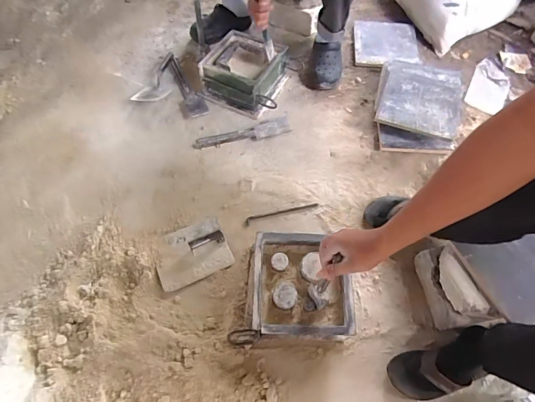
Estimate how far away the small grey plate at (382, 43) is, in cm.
144.7
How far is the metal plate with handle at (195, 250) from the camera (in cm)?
99.4
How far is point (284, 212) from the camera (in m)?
1.087
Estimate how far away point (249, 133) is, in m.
1.186
